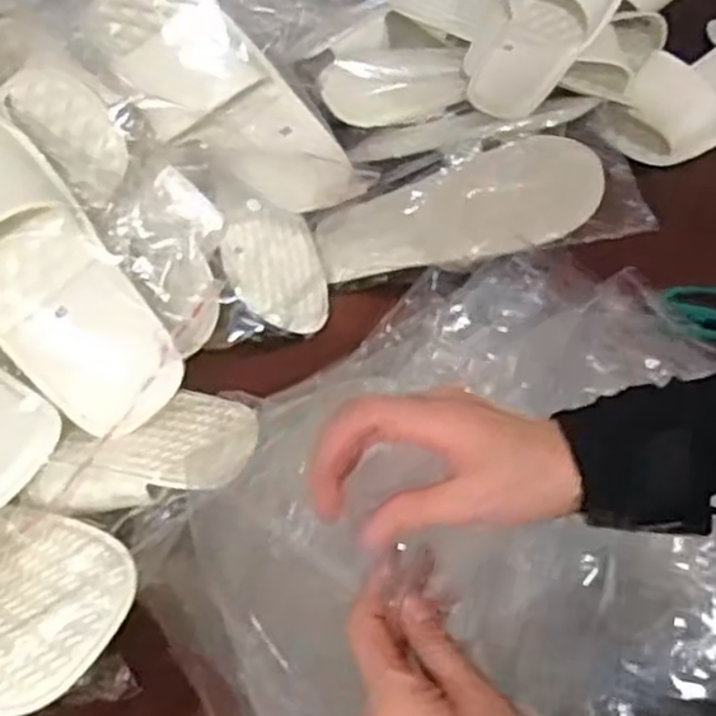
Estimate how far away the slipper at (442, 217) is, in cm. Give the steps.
Edge pixels: (322, 262), (603, 168)
Actual size across the line of sight: about 26.3 cm
Apparent size = sqrt((603 - 322)^2 + (262 - 168)^2) = 296 px
Focal length: about 850 px
Depth = focal length * actual size / apparent size = 850 * 26.3 / 296 = 75.5 cm
